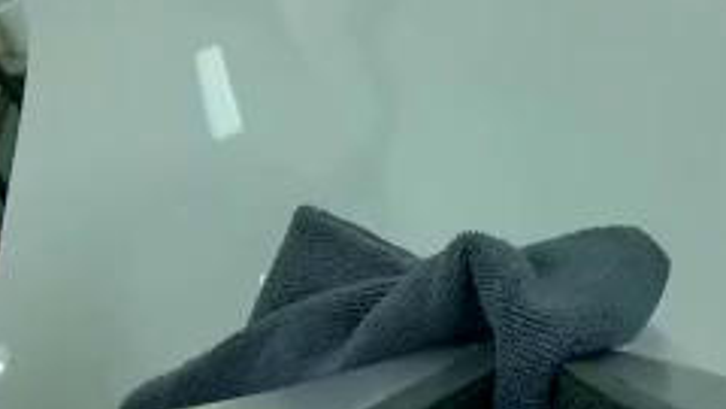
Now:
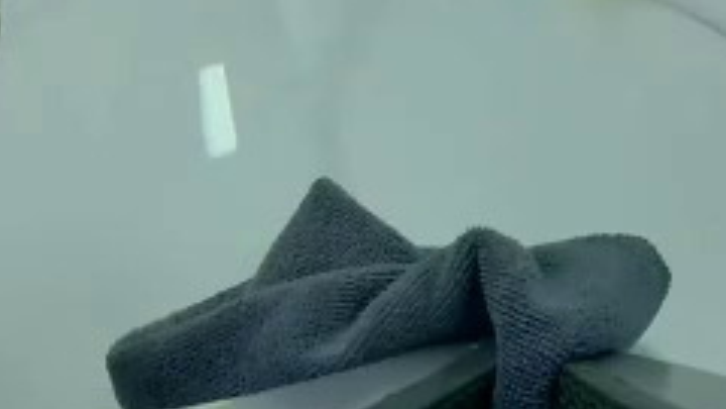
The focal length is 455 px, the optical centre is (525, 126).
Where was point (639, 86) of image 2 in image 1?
[644, 26]
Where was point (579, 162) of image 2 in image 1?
[598, 92]
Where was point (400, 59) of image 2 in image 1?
[423, 14]
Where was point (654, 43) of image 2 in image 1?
out of view
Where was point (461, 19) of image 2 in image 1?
out of view
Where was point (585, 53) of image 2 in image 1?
out of view
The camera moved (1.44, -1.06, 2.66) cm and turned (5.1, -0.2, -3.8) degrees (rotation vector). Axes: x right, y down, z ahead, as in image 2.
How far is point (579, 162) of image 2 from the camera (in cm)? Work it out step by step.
Match in image 1: (598, 92)
Lens distortion: small
Corrected for the turn = (598, 92) rotated by (-5.1, 0.2, 3.8) degrees = (600, 137)
Shift in y = 137 - 162 = -25 px
Pixels from centre = 137 - 126 = 11 px
Depth = (focal length * move down - pixels from centre * move ahead) / shift = (455 * (-1.06) - 11 * 2.66) / (-25) = (-482.3 - 29.26) / (-25) = -511.56 / (-25) = 20.5 cm
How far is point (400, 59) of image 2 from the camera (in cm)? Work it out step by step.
Match in image 1: (423, 14)
Lens distortion: small
Corrected for the turn = (423, 14) rotated by (-5.1, 0.2, 3.8) degrees = (433, 50)
Shift in x = 433 - 400 = 33 px
Pixels from centre = 433 - 525 = -92 px
Depth = (focal length * move right - pixels from centre * move ahead) / shift = (455 * 1.44 - (-92) * 2.66) / 33 = (655.2 - (-244.72)) / 33 = 899.92 / 33 = 27.3 cm
